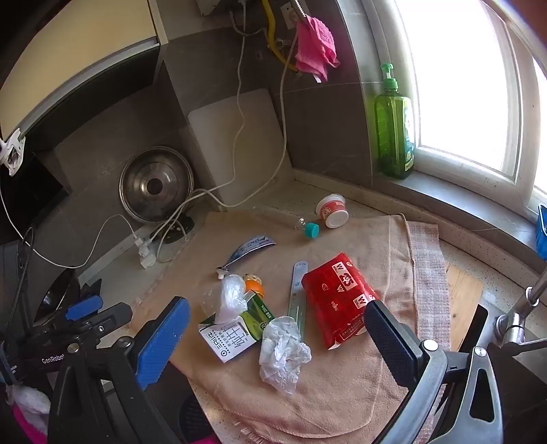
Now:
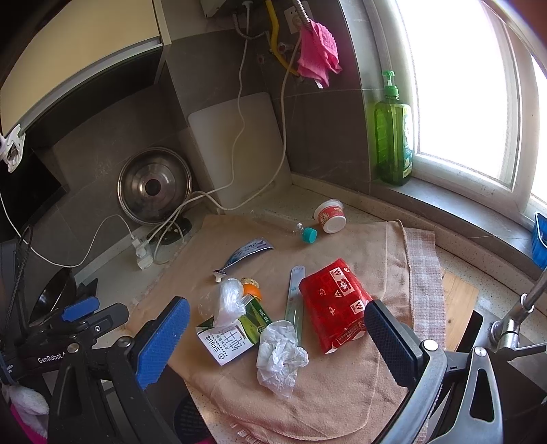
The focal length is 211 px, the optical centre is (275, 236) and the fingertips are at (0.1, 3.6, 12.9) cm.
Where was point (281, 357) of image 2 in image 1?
[283, 353]
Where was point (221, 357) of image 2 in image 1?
[223, 354]
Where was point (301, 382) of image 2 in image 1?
[304, 379]
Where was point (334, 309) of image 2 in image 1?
[337, 304]
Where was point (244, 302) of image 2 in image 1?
[246, 298]
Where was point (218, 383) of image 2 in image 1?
[221, 380]
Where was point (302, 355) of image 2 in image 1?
[305, 351]
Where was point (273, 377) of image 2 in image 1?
[276, 373]
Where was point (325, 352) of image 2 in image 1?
[328, 348]
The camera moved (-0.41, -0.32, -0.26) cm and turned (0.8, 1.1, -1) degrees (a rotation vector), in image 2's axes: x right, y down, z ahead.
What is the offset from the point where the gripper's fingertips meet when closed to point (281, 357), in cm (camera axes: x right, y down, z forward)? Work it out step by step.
Match in image 1: (283, 353)
Lens distortion: too large to triangulate
Estimated depth ≈ 25.4 cm
Right of the camera ≈ 0.7 cm
Down from the camera ≈ 16.4 cm
From the fingertips = (right, down, depth) - fingertips = (0.7, 16.4, 25.4) - (0.1, 3.6, 12.9) = (0.6, 12.8, 12.5) cm
Is that point where the fingertips would close? no
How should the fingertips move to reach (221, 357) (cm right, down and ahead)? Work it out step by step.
Match in image 1: (223, 354)
Lens distortion: too large to triangulate
Estimated depth ≈ 26.7 cm
Right of the camera ≈ -8.1 cm
Down from the camera ≈ 17.8 cm
From the fingertips = (right, down, depth) - fingertips = (-8.1, 17.8, 26.7) - (0.1, 3.6, 12.9) = (-8.2, 14.2, 13.8) cm
Is that point where the fingertips would close? no
